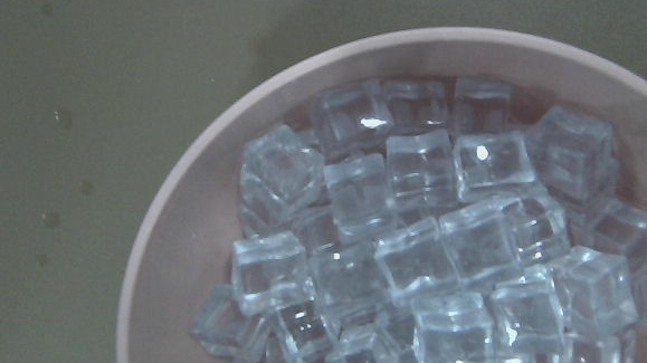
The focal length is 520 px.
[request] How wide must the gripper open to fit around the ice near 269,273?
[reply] 2.7 cm, roughly.
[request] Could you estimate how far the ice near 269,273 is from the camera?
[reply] Somewhere near 18.9 cm.
